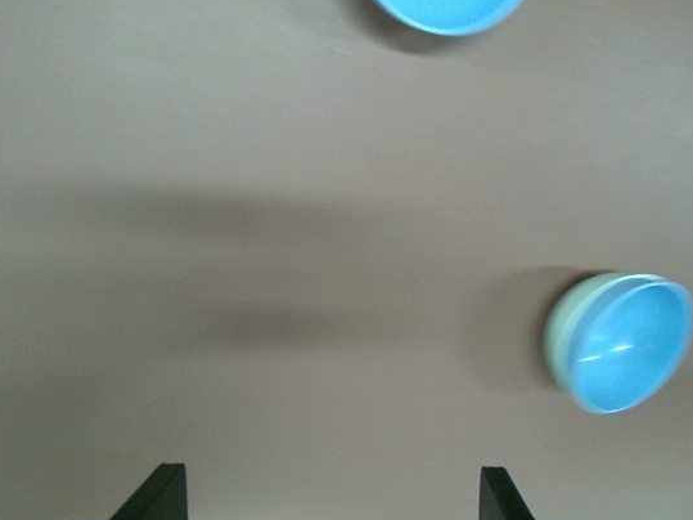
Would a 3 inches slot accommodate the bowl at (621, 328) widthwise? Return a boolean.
False
